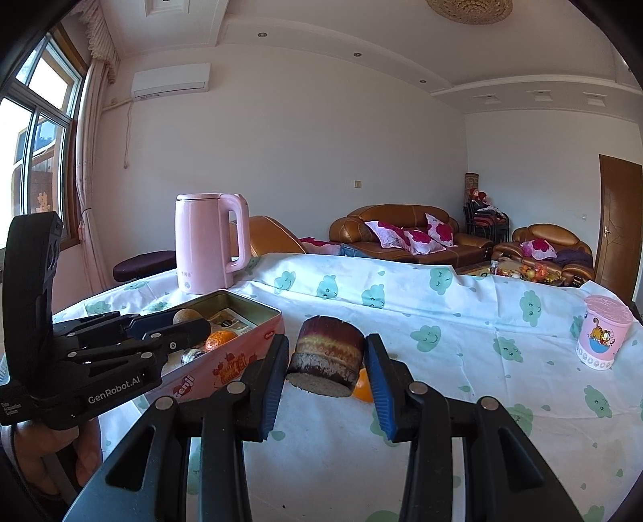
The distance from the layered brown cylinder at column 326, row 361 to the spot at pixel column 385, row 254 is 6.6 ft.
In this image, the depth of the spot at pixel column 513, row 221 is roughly 10.1 ft.
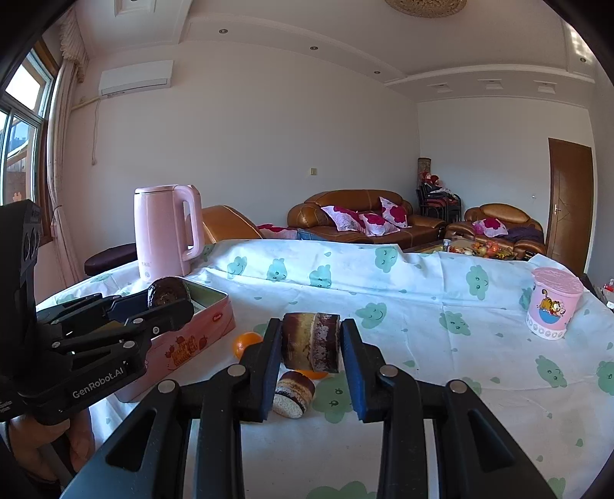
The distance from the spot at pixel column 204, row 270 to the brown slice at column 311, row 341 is 1.5 ft.
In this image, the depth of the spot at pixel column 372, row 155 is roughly 10.6 ft.
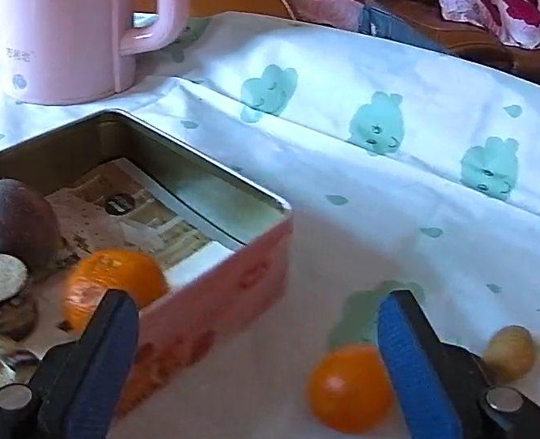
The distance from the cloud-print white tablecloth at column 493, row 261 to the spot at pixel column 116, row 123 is 0.8 ft.
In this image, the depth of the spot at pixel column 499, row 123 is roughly 1.1 ft.
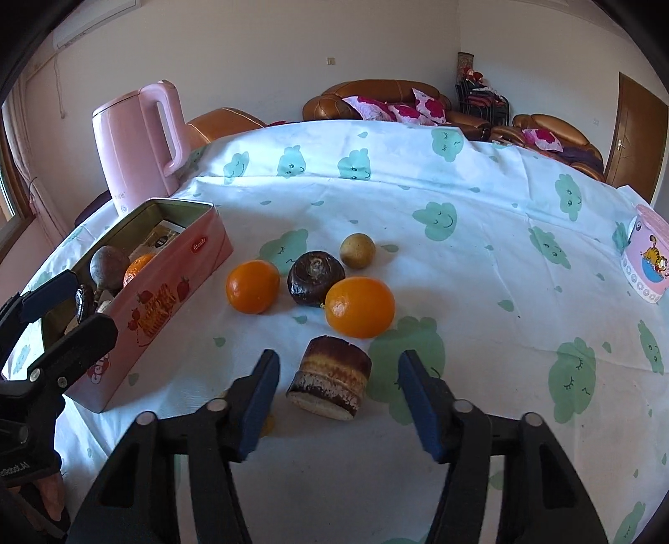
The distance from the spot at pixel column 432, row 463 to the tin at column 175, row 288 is 0.7 ft.
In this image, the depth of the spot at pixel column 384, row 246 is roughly 0.7 ft.
